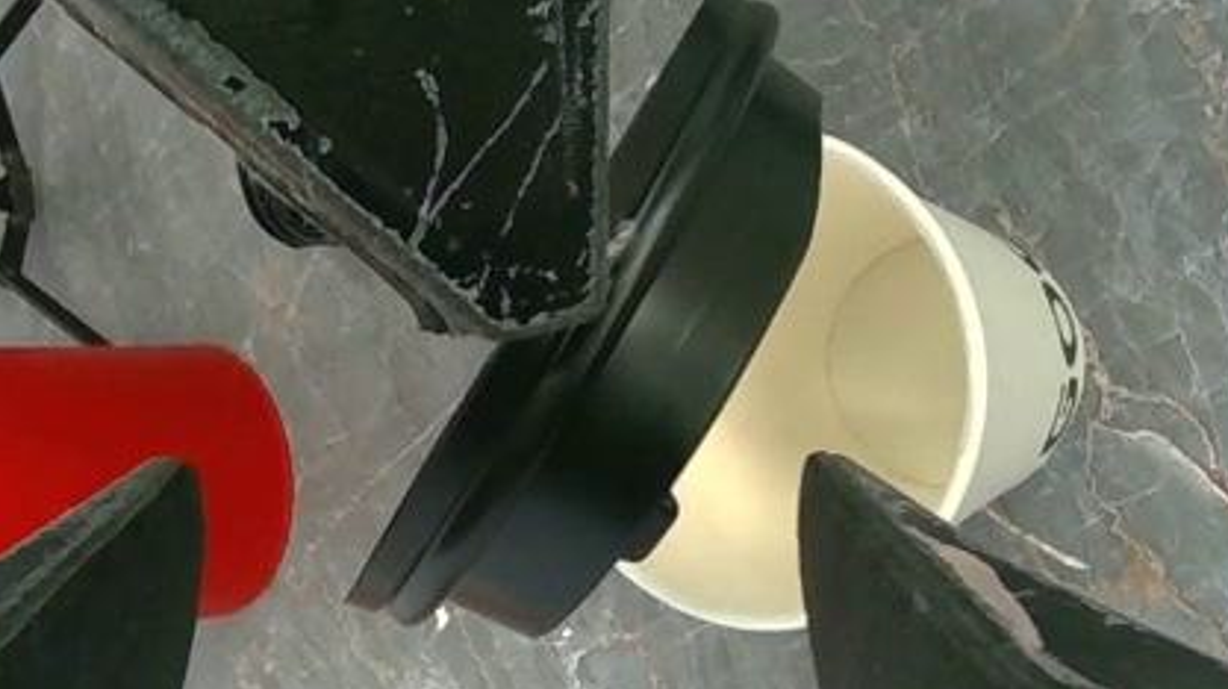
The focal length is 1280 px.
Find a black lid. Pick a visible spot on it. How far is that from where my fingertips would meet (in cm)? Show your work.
Where the fingertips would meet: at (494, 490), depth ≈ 14.9 cm
Black lid: at (540, 502), depth ≈ 12.6 cm
Ahead = object depth − fingertip depth = 12.6 − 14.9 = -2.3 cm
Right of the fingertips ≈ 0.5 cm
Down from the fingertips ≈ -0.2 cm
Distance = √(ahead² + right² + down²) = √((-2.3)² + 0.5² + (-0.2)²) = 2.4 cm
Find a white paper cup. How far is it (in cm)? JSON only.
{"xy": [911, 372], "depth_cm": 31.2}
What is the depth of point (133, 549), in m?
0.12
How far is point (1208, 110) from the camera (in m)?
0.27
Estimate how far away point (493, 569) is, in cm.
13.2
